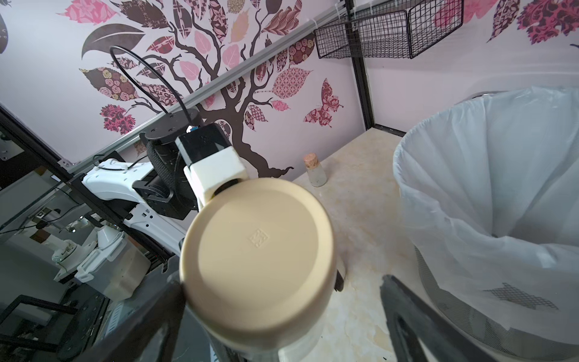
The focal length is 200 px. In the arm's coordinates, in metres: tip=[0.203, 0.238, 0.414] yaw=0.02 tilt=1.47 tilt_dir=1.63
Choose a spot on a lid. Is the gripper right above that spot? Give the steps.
Lid: at (258, 267)
Where the gripper would land: (283, 289)
Error right in the picture ≈ -0.008 m
Error up in the picture ≈ 0.004 m
Picture right, in the arm's axes = (cos(yaw), sin(yaw)) = (cos(0.02), sin(0.02)) = (1.000, 0.020)
Picture up, in the arm's axes = (-sin(yaw), cos(yaw)) = (-0.020, 1.000)
Move = error right × picture right + error up × picture up = -0.008 × (1.000, 0.020) + 0.004 × (-0.020, 1.000) = (-0.008, 0.004) m
Target = tip + move = (0.203, 0.238) + (-0.008, 0.004) = (0.195, 0.242) m
Length of the move = √((-0.008)² + 0.004²) = 0.009 m
Lined up (within 0.02 m)? 0.009 < 0.02, so yes
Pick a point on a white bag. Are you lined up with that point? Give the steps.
White bag: at (487, 161)
Where the gripper would land: (283, 289)
Error right in the picture ≈ 0.286 m
Error up in the picture ≈ 0.242 m
Picture right, in the arm's axes = (cos(yaw), sin(yaw)) = (cos(0.02), sin(0.02)) = (1.000, 0.020)
Picture up, in the arm's axes = (-sin(yaw), cos(yaw)) = (-0.020, 1.000)
Move = error right × picture right + error up × picture up = 0.286 × (1.000, 0.020) + 0.242 × (-0.020, 1.000) = (0.281, 0.248) m
Target = tip + move = (0.203, 0.238) + (0.281, 0.248) = (0.484, 0.486) m
Length of the move = √(0.281² + 0.248²) = 0.375 m
Lined up (within 0.02 m)? 0.375 ≥ 0.02, so no
